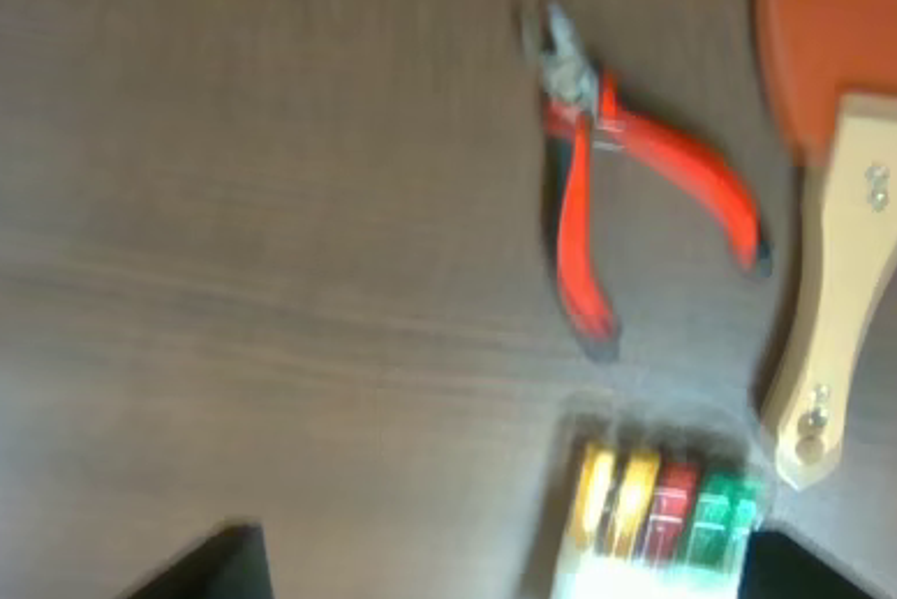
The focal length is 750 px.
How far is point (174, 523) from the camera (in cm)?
28.3
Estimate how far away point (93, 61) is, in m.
0.24
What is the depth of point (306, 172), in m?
0.25
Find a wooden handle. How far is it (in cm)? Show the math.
Location: (868, 190)
Edges: (780, 474), (896, 98)
Size in pixels = √((896 − 780)² + (474 − 98)²) = 393 px
Real size ≈ 14.0 cm
Depth = focal length × real size ÷ size in pixels = 750 × 14.0 ÷ 393 = 26.7 cm
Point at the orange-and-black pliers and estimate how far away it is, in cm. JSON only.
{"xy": [590, 123], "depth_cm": 24.2}
